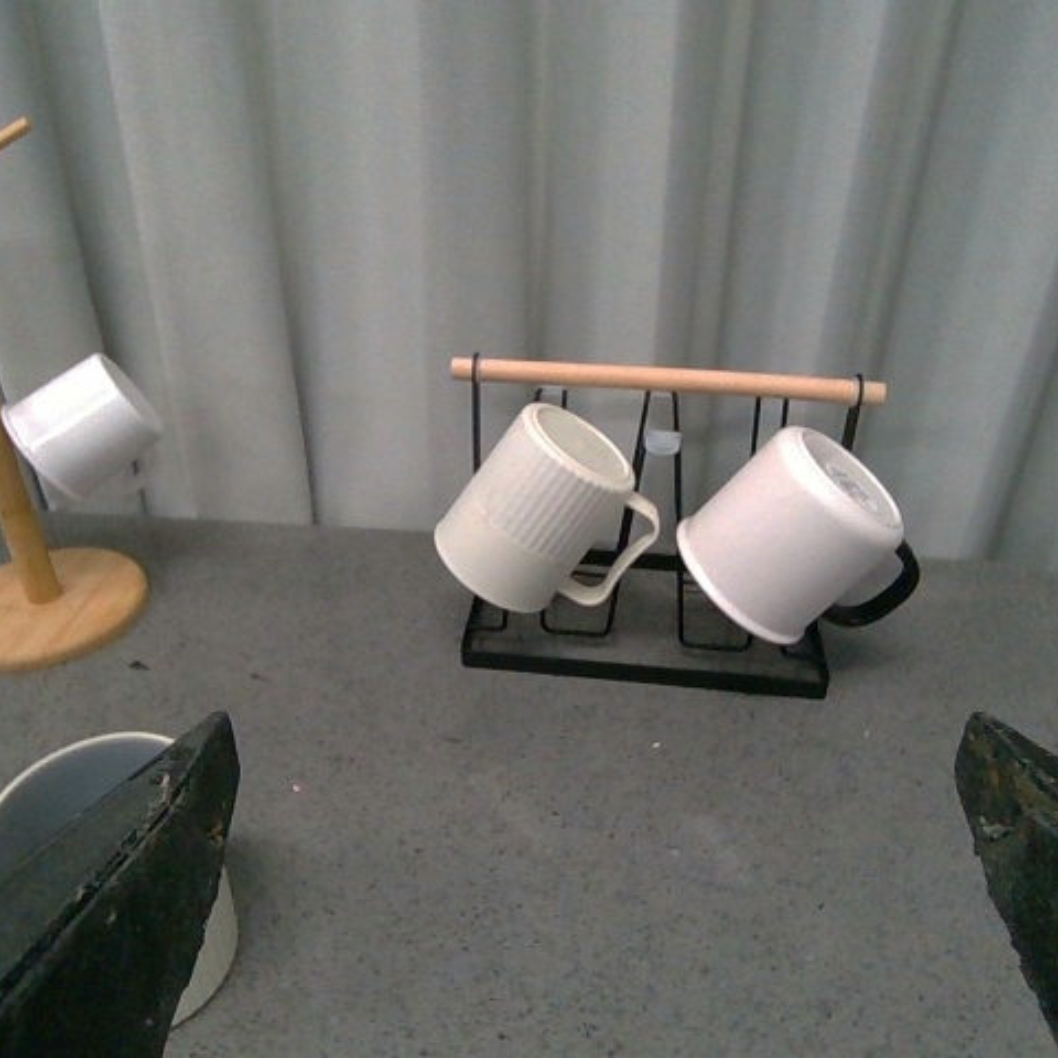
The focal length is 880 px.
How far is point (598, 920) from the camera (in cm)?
39.6
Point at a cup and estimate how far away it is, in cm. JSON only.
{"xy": [554, 490], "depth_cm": 46.2}
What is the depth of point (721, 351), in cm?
64.0
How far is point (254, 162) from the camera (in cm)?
55.8
